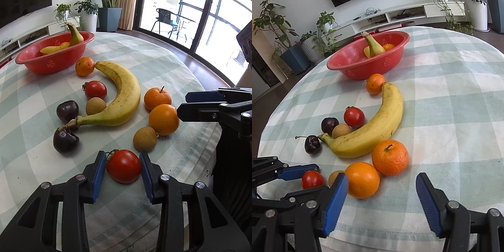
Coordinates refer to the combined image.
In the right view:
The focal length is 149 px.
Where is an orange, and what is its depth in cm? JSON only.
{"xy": [362, 179], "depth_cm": 13.5}
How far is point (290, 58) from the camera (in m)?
1.92
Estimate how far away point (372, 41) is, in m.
0.22
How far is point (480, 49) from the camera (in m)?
0.25
